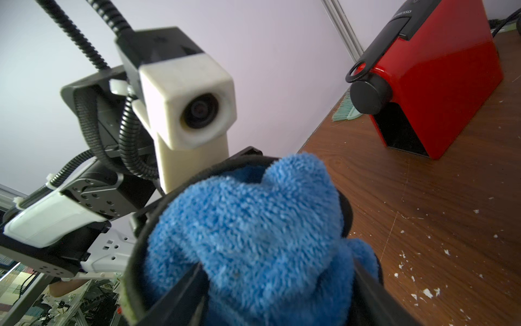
EE-frame delta to the red machine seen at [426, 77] = 0.229 metres right, 0.075 metres up, 0.230 metres forward
